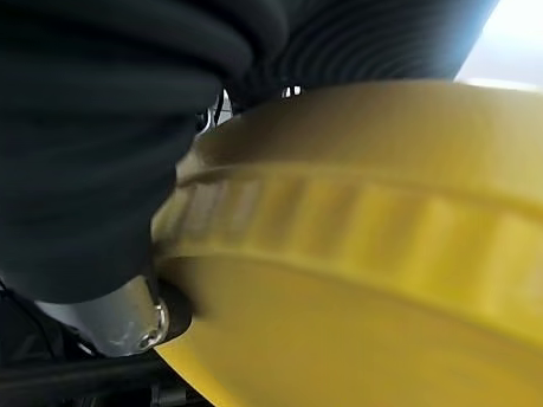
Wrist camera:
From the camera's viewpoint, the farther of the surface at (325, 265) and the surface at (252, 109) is the surface at (252, 109).
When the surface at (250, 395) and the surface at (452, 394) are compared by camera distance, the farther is the surface at (250, 395).
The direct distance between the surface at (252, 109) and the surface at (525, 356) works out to 8.3 cm.
